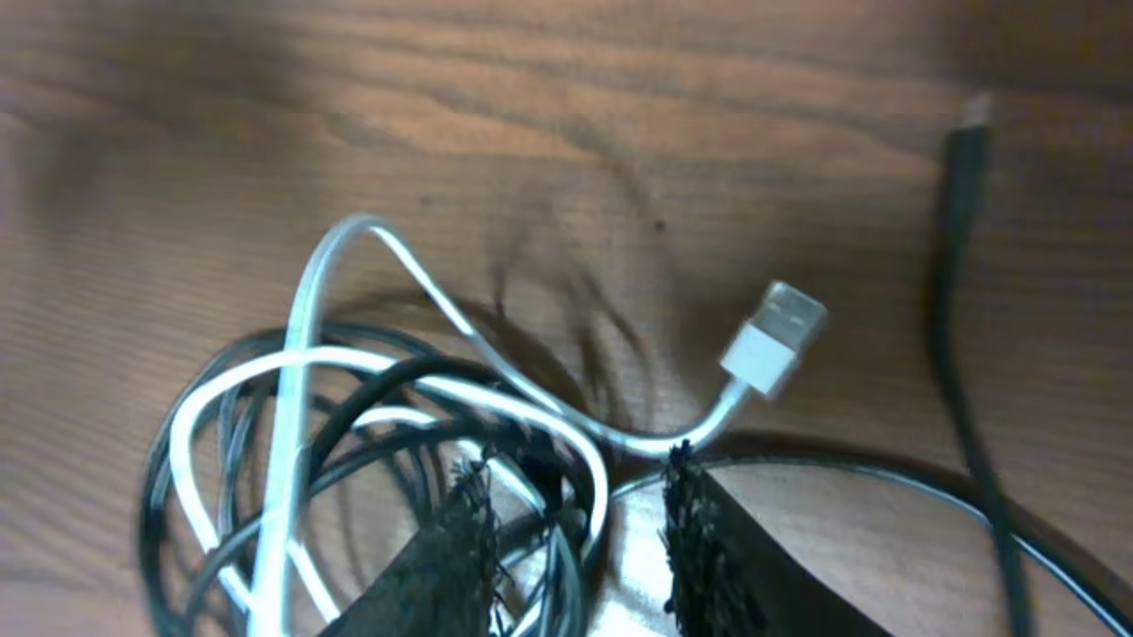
How wide does the hand have to open to take the small white plug? [inches] Leave out the unit. Answer: 0.6
From the image, estimate how long the small white plug really is. [inches] Leave out the unit. Answer: 1.1
Need depth of the small white plug from the camera. [inches] Leave out the unit. Answer: 5.9
